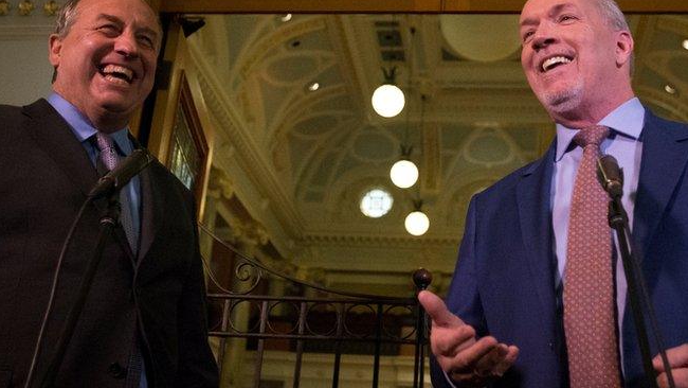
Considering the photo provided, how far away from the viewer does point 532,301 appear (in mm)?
1744

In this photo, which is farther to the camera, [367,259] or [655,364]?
[367,259]

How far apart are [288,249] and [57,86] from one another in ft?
52.6

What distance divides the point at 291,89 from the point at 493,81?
365 centimetres

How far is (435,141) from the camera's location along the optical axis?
16.9 m

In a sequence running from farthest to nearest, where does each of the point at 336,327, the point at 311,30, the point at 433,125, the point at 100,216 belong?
the point at 433,125 > the point at 311,30 > the point at 336,327 > the point at 100,216

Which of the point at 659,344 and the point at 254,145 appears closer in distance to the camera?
the point at 659,344

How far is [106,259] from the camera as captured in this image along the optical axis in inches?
72.7

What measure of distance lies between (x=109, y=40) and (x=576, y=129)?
122cm

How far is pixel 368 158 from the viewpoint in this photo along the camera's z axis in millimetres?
17894

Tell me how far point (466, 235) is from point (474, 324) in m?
0.24

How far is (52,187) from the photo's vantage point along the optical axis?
1865 mm

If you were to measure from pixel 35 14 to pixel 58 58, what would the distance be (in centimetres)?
215

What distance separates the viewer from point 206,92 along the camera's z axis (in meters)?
11.0

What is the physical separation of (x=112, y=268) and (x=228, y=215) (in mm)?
11940

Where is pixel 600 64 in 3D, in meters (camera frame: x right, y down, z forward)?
(0.64, -0.32, 2.05)

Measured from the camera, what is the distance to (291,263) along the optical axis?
18.3 metres

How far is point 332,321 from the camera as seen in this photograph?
48.2 ft

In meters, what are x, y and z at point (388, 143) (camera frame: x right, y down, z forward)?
(0.97, -1.07, 17.69)

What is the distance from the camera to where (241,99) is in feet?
43.5

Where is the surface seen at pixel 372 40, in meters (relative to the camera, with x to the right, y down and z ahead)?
(0.45, -2.45, 13.27)

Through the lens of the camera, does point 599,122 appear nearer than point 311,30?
Yes

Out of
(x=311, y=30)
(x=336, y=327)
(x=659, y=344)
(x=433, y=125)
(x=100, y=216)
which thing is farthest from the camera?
(x=433, y=125)
